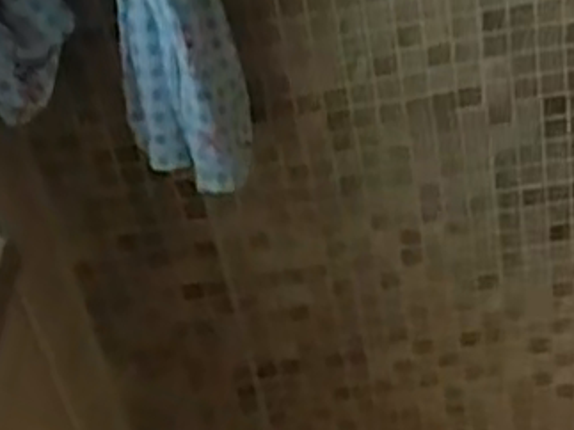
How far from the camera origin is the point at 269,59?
969mm

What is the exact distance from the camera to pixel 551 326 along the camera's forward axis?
122.7cm

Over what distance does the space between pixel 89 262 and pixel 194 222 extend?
0.389 ft

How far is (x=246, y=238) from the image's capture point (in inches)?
44.57

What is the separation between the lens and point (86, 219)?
3.596ft

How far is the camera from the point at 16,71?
2.908ft

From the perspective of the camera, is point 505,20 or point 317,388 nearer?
point 505,20

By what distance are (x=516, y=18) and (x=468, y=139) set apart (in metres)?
0.135

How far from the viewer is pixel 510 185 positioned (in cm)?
110.4

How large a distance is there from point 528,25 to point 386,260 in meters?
0.298

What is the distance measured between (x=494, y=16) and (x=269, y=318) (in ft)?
1.390

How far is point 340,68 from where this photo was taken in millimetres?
992

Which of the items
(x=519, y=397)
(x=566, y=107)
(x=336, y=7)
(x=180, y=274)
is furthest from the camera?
(x=519, y=397)

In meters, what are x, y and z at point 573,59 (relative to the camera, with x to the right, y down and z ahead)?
(0.270, -0.147, 1.011)

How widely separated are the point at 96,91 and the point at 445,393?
54.5 cm

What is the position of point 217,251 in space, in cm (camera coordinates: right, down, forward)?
(-7.2, 3.8, 113.5)

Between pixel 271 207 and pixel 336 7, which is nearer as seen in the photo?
pixel 336 7

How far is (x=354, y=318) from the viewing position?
120.5cm

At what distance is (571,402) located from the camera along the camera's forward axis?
4.172ft

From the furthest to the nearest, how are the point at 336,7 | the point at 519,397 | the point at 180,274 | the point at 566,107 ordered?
the point at 519,397, the point at 180,274, the point at 566,107, the point at 336,7

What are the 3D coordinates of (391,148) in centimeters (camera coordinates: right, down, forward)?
(10.4, -6.6, 107.0)

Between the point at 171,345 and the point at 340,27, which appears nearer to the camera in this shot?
the point at 340,27

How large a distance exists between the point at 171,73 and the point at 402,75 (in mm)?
245
